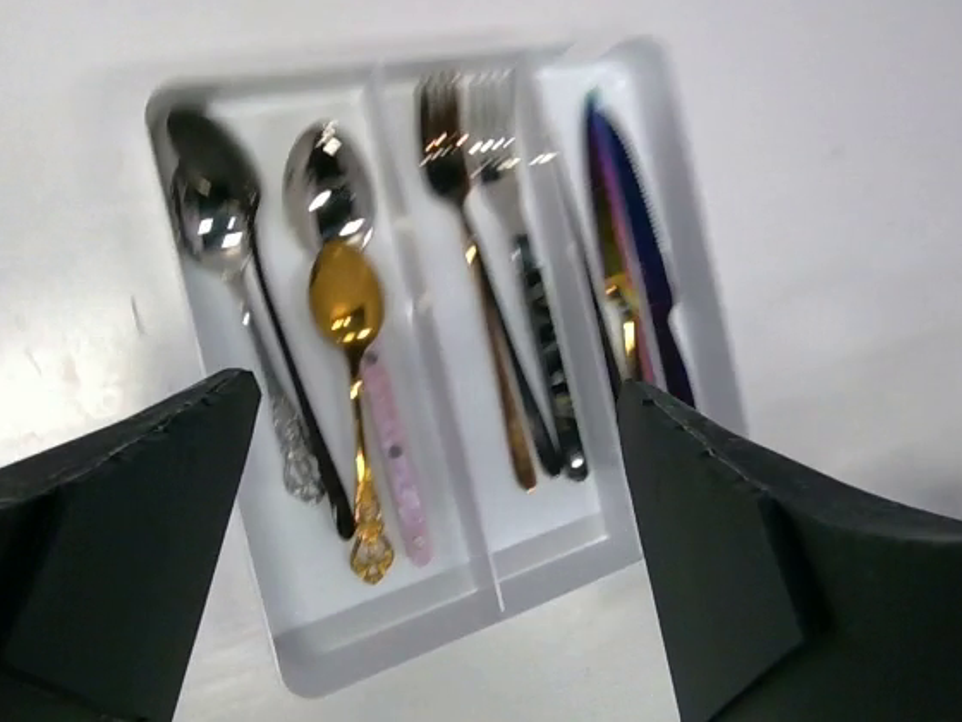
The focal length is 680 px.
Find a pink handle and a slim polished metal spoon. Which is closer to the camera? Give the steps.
Pink handle: at (378, 385), depth ~ 31.8 cm
Slim polished metal spoon: at (213, 188), depth ~ 28.5 cm
Compare the depths: 28.5 < 31.8
Closer to the camera: slim polished metal spoon
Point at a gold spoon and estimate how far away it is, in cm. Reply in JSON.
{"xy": [344, 287], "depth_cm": 30.9}
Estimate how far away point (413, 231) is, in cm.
33.4
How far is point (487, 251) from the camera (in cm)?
34.8
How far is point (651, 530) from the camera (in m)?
0.12
